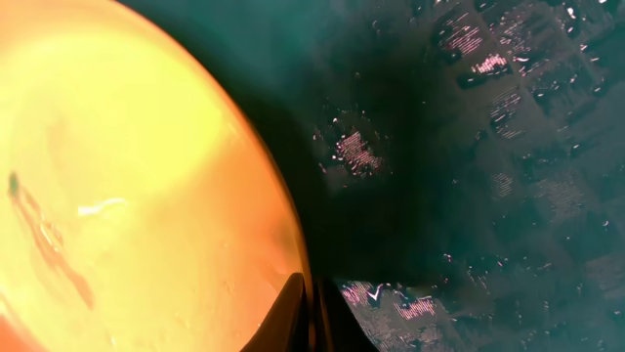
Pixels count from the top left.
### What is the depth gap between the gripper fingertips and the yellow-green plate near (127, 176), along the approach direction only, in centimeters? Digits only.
2.3

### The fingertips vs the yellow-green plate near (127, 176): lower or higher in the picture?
lower

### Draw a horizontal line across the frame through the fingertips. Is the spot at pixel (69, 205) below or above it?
above

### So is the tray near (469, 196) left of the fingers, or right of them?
right

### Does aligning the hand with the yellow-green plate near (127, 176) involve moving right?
no

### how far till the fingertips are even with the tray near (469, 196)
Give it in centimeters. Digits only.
0.6

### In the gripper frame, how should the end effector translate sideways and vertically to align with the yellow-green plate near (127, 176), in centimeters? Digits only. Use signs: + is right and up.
[-6.1, 2.7]

